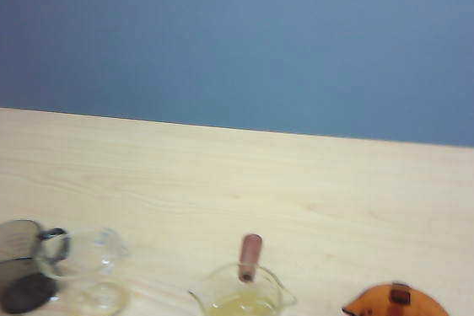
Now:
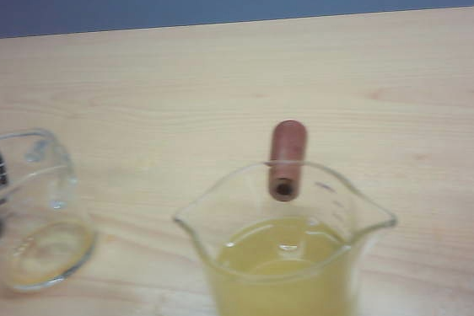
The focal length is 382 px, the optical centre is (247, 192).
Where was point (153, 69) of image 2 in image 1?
[160, 163]
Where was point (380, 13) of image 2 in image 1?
[326, 137]
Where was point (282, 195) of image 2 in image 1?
[245, 280]
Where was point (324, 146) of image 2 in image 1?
[275, 241]
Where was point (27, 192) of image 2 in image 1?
[82, 260]
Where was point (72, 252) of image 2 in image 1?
[114, 302]
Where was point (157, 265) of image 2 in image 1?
[168, 314]
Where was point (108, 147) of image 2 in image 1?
[130, 227]
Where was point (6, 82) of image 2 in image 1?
[41, 158]
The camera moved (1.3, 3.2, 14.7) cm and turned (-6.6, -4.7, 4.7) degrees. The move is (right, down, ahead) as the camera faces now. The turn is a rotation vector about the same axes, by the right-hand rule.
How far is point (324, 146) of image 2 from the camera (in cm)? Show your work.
In image 1: (275, 241)
Lens distortion: small
Without the rotation = (275, 241) rotated by (6.6, 4.7, -4.7) degrees = (309, 193)
Disparity in y = 193 - 146 = 47 px
Pixels from centre = 193 - 192 = 1 px
Depth = (focal length × move down - pixels from centre × move ahead) / disparity = (382 × 3.2 - 1 × 14.7) / 47 = (1222.4 - 14.7) / 47 = 1207.7 / 47 = 25.7 cm
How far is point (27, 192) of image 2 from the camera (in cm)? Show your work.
In image 1: (82, 260)
Lens distortion: small
Without the rotation = (82, 260) rotated by (6.6, 4.7, -4.7) degrees = (124, 225)
Disparity in x = 124 - 27 = 97 px
Pixels from centre = 124 - 247 = -123 px
Depth = (focal length × move right - pixels from centre × move ahead) / disparity = (382 × 1.3 - (-123) × 14.7) / 97 = (496.6 - (-1808.1)) / 97 = 2304.7 / 97 = 23.8 cm
